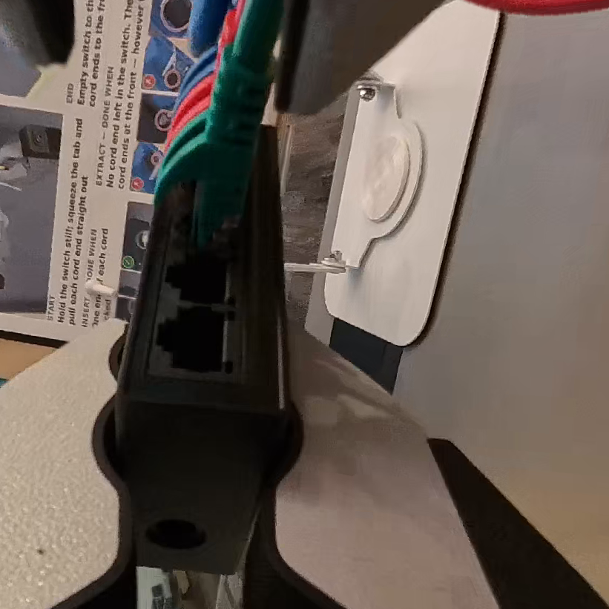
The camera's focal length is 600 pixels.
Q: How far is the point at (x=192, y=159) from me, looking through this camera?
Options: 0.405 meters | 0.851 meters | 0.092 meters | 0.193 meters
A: 0.092 meters
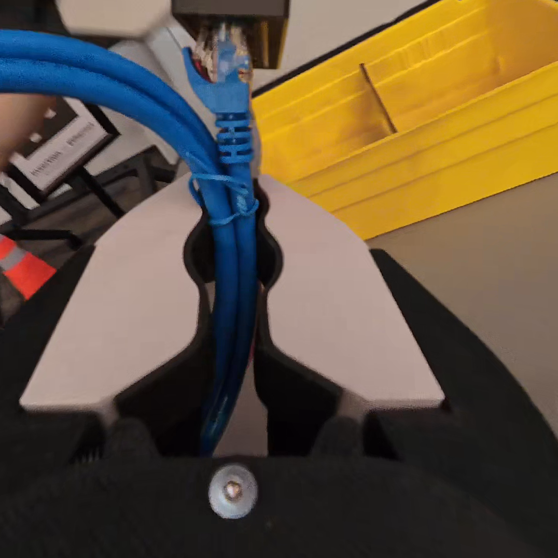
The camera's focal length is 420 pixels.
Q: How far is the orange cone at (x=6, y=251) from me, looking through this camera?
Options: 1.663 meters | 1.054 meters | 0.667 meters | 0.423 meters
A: 1.663 meters
